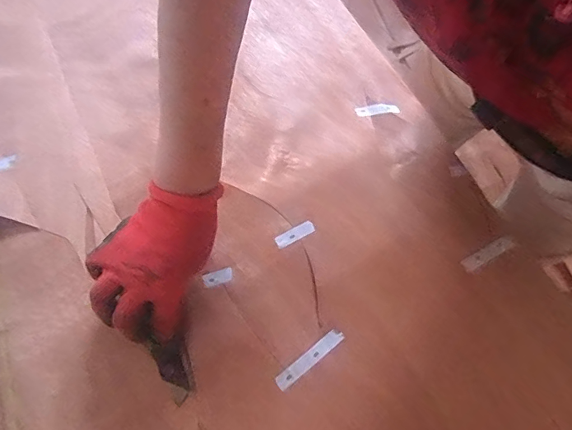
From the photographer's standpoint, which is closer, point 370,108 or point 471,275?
point 471,275

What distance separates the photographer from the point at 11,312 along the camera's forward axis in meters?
0.456

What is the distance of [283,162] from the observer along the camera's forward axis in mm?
499

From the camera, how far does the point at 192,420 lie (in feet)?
1.398

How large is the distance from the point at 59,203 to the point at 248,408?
0.971 ft

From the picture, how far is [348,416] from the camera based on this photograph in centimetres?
42.7

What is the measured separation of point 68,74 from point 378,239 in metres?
0.425

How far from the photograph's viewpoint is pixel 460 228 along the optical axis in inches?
19.17

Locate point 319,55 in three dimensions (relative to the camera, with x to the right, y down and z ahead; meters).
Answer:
(0.044, -0.206, 0.558)

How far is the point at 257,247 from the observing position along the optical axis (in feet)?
1.543

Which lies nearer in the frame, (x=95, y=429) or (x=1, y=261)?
(x=95, y=429)

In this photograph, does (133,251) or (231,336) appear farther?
(231,336)

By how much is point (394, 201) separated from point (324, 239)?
3.54 inches

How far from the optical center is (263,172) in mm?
495

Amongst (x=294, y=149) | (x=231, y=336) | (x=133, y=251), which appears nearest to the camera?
(x=133, y=251)

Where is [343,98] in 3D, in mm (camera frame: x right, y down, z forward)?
(71, -143, 534)

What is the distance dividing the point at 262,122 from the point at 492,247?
29.0 cm

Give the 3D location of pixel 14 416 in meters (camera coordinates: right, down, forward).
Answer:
(-0.254, 0.186, 0.422)

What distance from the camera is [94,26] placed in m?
0.562

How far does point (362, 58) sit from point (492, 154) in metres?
0.903

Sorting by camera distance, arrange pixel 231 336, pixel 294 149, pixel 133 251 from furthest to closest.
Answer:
pixel 294 149, pixel 231 336, pixel 133 251

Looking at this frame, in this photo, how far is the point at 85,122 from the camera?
20.36 inches

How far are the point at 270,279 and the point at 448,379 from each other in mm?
193
